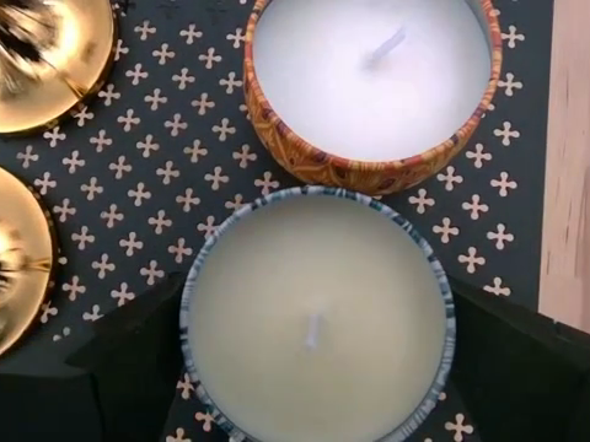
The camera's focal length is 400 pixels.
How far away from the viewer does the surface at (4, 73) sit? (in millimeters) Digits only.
118

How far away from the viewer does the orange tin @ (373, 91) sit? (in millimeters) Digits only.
94

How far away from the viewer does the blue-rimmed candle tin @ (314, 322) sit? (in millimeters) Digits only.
86

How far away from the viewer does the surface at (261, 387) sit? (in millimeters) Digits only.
84

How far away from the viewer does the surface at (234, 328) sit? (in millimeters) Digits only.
85

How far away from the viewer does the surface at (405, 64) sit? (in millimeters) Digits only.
95

